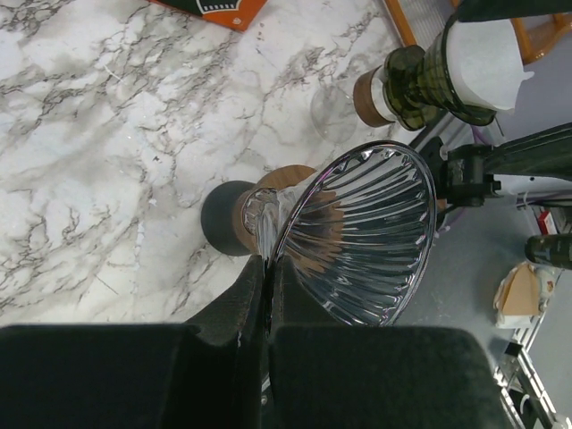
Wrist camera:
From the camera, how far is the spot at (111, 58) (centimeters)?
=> 35.6 centimeters, roughly.
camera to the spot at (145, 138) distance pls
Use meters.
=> I'd say 0.374 meters.
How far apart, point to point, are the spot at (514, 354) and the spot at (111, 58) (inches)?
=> Looks like 36.0 inches.
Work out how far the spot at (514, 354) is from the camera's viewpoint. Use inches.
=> Roughly 29.9 inches.
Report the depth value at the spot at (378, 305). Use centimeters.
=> Its depth is about 18.8 centimeters.
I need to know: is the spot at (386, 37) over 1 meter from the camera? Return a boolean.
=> False
